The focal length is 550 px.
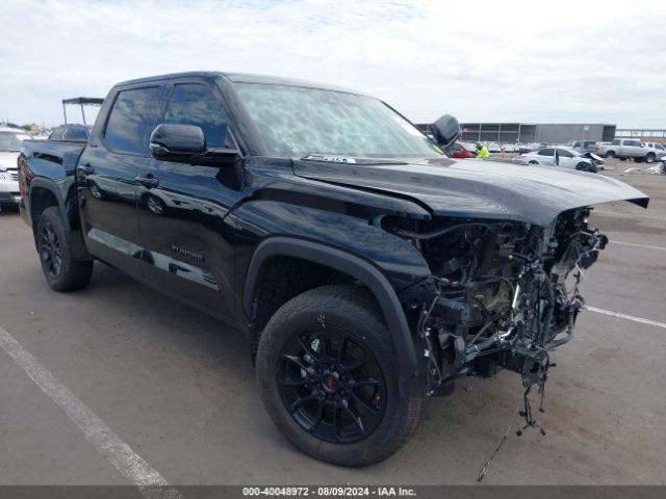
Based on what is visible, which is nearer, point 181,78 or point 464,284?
point 464,284

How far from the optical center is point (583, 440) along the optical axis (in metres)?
3.06

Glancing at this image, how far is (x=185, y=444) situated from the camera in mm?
2906

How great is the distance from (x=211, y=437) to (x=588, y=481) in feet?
6.32

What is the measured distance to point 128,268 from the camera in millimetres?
4160

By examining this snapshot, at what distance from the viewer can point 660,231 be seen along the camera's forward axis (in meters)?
10.2

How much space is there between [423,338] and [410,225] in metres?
0.50

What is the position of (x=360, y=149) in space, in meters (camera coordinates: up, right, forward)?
(0.64, 0.18, 3.54)

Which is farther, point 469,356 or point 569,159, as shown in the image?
point 569,159

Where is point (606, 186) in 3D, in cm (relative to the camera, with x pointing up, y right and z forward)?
(35, 150, 304)

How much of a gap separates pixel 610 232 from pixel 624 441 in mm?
7859

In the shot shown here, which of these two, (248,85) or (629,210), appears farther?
(629,210)

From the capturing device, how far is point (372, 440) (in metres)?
2.57

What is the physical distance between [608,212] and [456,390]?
11045 mm

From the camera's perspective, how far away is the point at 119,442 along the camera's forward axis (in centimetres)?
291

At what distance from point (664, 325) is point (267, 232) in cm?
394

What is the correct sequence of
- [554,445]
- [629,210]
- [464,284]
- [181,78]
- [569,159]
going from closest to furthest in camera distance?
[464,284] → [554,445] → [181,78] → [629,210] → [569,159]

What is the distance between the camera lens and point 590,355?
13.9ft

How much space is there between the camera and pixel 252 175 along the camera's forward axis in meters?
2.98

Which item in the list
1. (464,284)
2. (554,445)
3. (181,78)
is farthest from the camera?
(181,78)

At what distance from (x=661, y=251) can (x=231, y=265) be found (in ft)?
24.8

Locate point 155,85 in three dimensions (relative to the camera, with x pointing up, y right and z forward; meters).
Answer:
(1.18, -1.28, 3.99)

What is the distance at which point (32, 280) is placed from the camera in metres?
5.85
